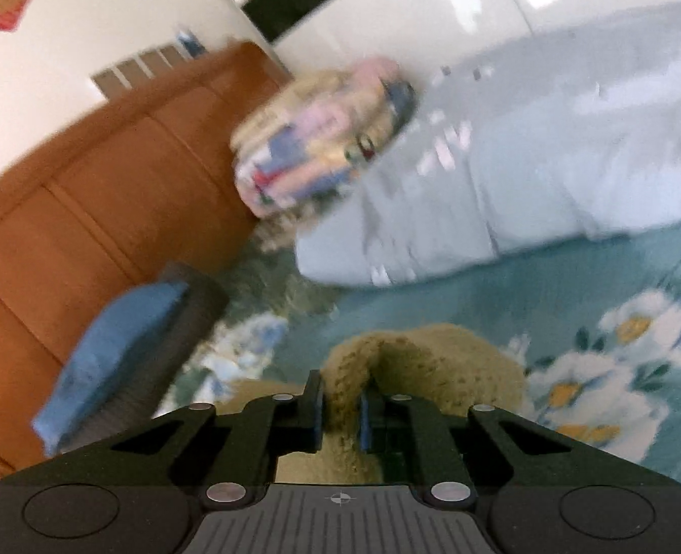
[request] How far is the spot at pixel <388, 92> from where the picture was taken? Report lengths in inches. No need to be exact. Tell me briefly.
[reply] In this image, the depth of the spot at pixel <388, 92> is roughly 41 inches.
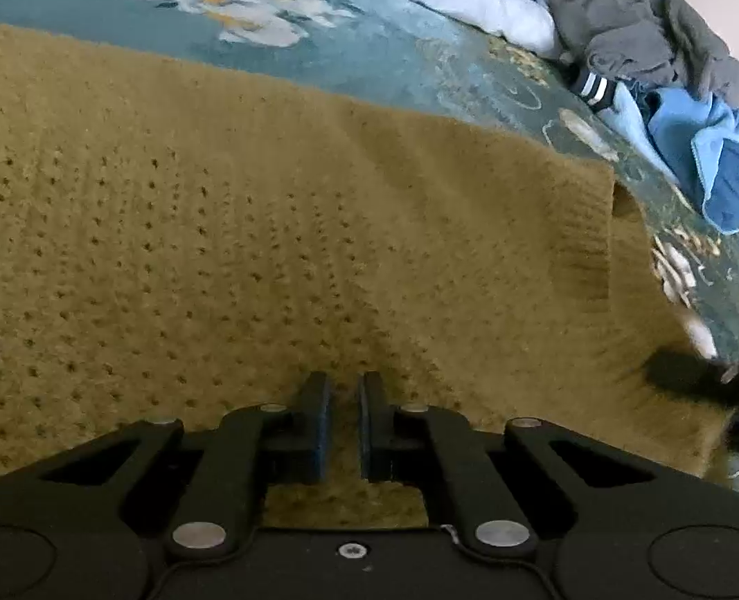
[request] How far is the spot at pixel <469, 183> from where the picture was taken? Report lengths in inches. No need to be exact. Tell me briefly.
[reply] In this image, the depth of the spot at pixel <469, 183> is roughly 9 inches.
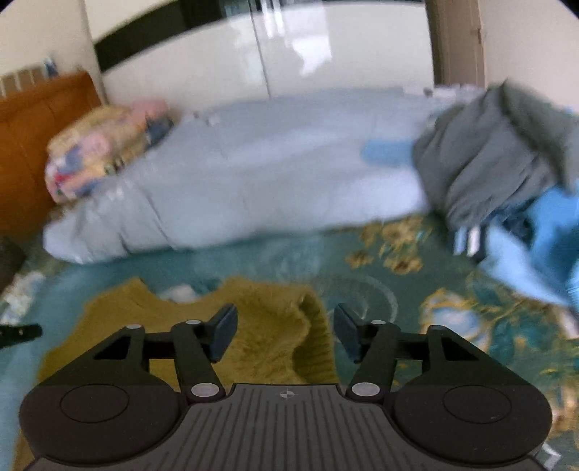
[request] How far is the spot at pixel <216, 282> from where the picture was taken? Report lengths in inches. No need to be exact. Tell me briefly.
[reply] In this image, the depth of the spot at pixel <216, 282> is roughly 13 inches.
